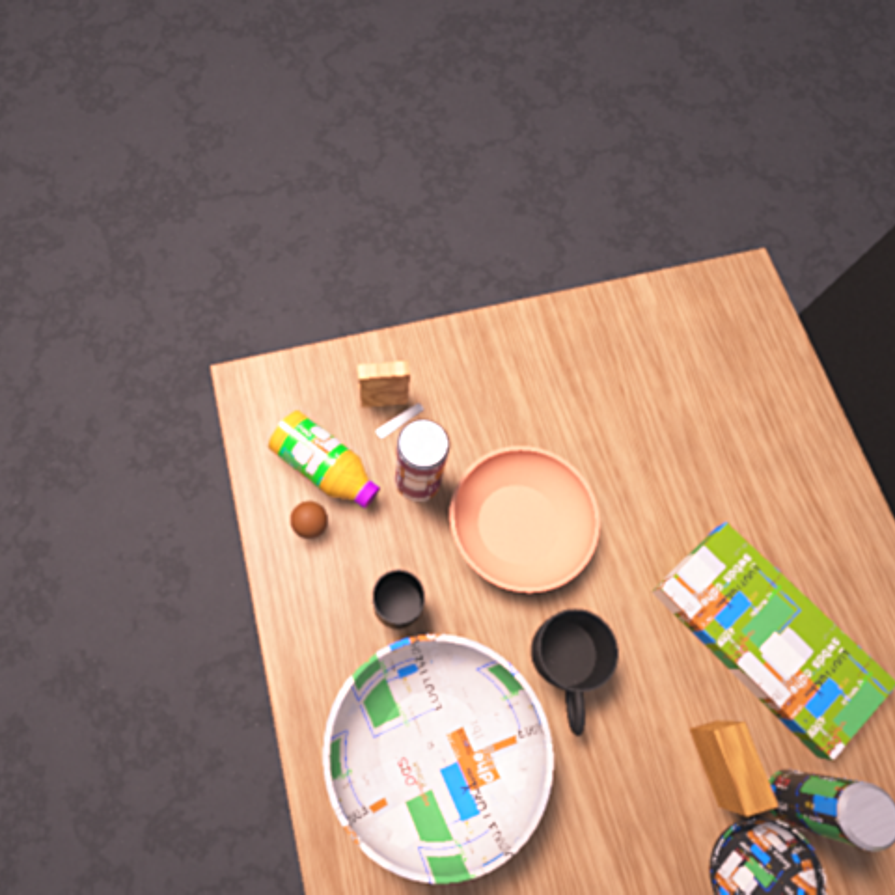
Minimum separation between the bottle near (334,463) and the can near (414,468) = 19 mm
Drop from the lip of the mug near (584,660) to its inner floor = 62 mm
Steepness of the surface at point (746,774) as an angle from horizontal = 0 degrees
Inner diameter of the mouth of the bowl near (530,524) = 153 mm
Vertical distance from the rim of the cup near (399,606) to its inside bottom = 65 mm
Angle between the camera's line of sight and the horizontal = 70 degrees
